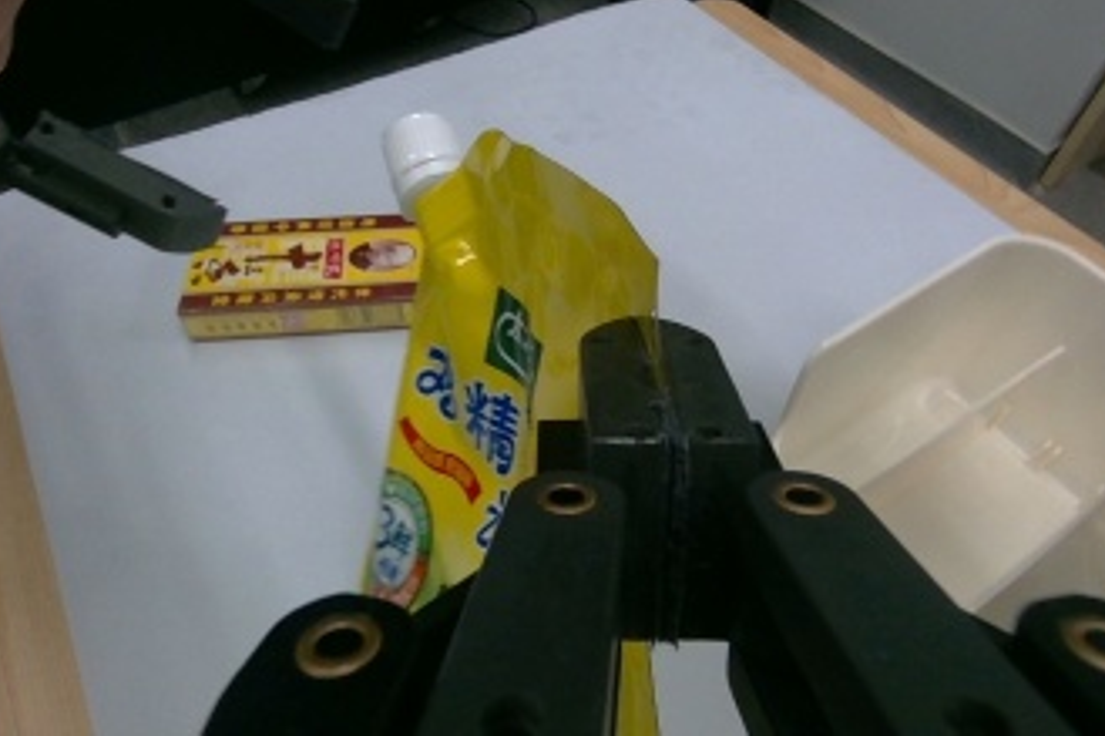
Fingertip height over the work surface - 19.2 centimeters
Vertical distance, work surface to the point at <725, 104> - 0.0 centimeters
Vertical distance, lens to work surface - 28.4 centimeters
